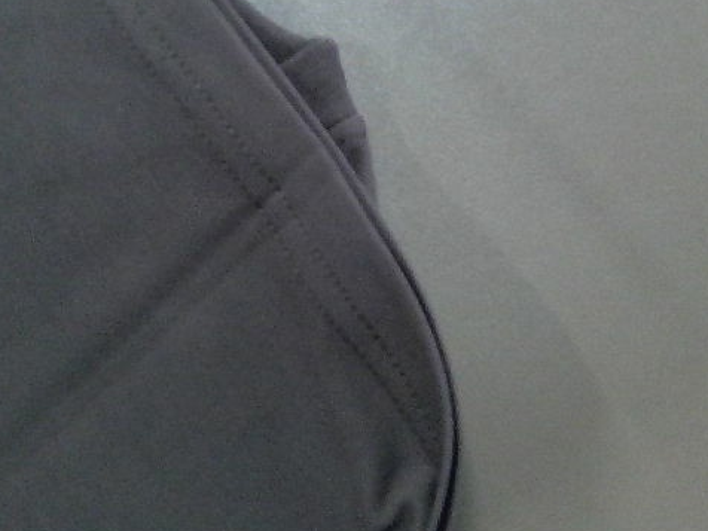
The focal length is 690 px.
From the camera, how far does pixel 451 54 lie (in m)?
0.160

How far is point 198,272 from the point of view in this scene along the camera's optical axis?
16.2 centimetres

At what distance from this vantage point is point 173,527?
16.0 centimetres

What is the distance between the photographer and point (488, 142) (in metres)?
0.159

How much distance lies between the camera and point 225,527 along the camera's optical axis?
159mm

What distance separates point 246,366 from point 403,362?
3.6 centimetres

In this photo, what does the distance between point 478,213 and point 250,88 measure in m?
0.061

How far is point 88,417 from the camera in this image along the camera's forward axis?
0.163 metres

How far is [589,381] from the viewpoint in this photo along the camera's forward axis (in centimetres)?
15.7

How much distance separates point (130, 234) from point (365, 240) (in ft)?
0.186

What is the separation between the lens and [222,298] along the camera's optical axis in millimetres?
161

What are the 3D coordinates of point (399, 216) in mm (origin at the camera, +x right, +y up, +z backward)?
(11, 11, -159)

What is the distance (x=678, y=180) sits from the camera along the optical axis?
158 mm

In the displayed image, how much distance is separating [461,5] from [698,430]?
11.1 cm

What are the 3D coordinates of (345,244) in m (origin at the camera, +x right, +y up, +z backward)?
(-0.002, 0.005, -0.158)

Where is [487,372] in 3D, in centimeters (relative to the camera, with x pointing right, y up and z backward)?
(3.0, -2.4, -15.7)

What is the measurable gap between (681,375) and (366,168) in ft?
0.280

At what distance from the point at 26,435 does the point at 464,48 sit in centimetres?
13.8
